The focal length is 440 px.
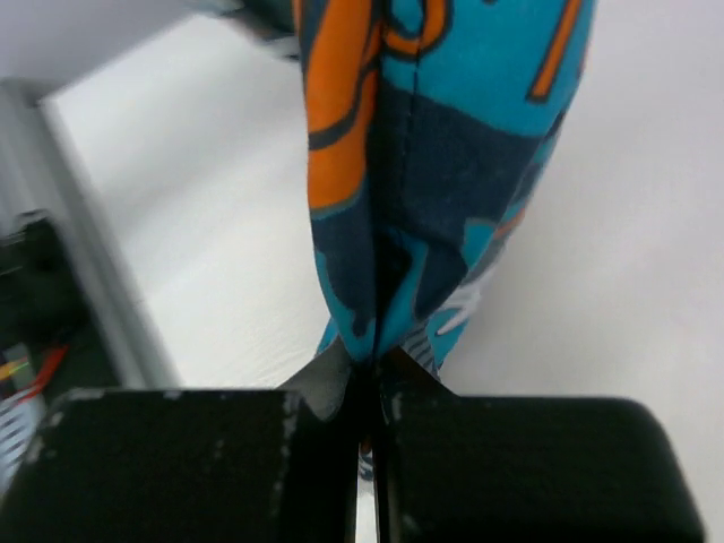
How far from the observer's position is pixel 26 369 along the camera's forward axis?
0.362 meters

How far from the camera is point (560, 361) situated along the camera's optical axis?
34.1cm

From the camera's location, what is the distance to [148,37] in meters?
0.489

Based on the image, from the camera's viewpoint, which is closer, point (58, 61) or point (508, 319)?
point (508, 319)

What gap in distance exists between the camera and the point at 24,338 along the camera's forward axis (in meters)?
0.354

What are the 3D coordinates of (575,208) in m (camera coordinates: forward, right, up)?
(0.383, 0.177, 0.045)

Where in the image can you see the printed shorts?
[436, 170]

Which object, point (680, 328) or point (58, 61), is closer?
point (680, 328)

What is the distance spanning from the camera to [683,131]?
398 millimetres

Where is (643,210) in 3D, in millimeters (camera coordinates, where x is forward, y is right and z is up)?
(377, 233, 42)

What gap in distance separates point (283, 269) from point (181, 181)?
14.1cm

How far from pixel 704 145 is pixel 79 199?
58.8 cm

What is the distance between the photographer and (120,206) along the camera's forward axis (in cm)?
42.4

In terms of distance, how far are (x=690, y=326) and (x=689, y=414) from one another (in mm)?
68

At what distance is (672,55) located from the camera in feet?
1.391

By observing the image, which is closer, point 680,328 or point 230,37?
point 680,328

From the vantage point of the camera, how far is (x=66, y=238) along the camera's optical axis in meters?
0.409

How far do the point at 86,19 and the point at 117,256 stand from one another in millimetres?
272
